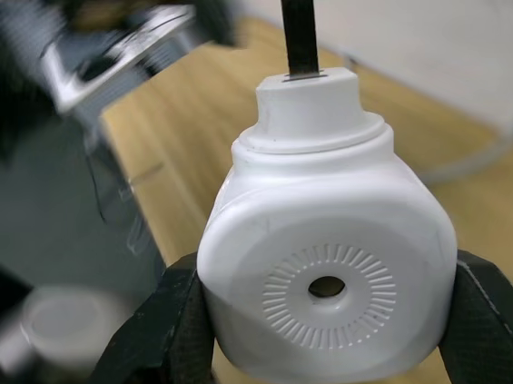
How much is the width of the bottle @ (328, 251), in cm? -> Roughly 5.2 cm.
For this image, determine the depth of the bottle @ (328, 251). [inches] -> Roughly 2.9 in.
